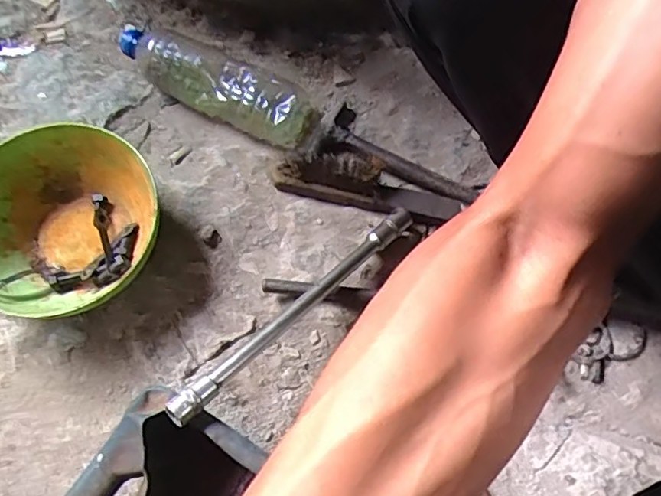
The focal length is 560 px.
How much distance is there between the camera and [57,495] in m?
0.50

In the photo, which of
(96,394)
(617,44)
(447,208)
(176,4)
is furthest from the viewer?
(176,4)

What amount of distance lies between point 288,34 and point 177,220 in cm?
24.6

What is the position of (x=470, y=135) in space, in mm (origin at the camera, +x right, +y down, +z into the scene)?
(158, -127, 635)

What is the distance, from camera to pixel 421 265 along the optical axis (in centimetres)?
23.0

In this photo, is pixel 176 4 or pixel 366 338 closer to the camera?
pixel 366 338

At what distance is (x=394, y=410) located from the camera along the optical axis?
0.20m

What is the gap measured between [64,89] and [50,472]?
0.40 m

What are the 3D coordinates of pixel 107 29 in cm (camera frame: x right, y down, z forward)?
(-26.3, -25.8, 66.1)

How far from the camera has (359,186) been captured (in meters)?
0.58

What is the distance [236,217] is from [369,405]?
0.42 metres

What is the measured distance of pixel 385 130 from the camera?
2.070 feet

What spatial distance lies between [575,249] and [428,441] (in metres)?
0.09

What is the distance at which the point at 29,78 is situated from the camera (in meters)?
0.62

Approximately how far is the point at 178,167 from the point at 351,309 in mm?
249

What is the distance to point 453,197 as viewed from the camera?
0.60 meters

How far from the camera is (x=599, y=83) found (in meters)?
0.19

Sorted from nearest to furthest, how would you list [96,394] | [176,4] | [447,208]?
1. [96,394]
2. [447,208]
3. [176,4]

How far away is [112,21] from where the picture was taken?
26.14 inches

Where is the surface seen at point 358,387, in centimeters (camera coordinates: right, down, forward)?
(1.0, 5.1, 20.7)

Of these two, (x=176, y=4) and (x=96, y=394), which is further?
(x=176, y=4)

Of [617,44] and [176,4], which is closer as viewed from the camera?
[617,44]

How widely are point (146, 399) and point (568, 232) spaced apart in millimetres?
368
